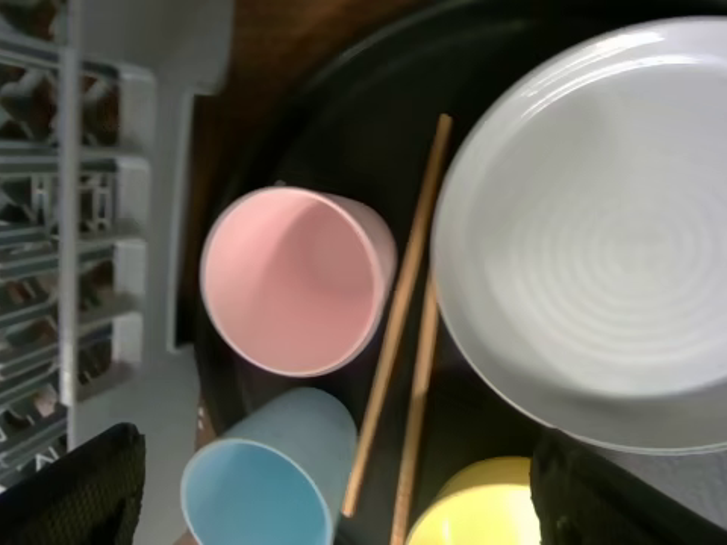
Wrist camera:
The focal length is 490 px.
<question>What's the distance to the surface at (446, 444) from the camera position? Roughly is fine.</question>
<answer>28 cm</answer>
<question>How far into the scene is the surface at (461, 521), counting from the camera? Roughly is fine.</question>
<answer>29 cm</answer>
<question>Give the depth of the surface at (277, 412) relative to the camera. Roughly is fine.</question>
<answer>25 cm</answer>
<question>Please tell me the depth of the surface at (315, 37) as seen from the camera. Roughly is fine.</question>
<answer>26 cm</answer>
